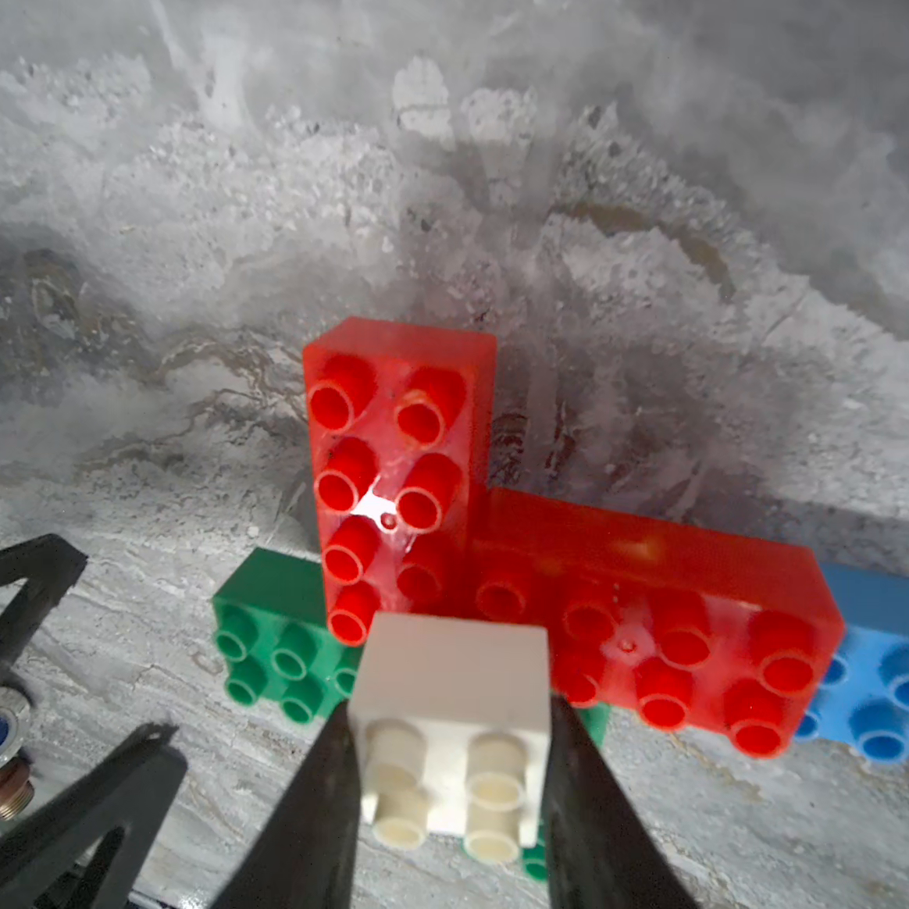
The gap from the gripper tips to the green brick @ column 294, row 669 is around 2 inches.
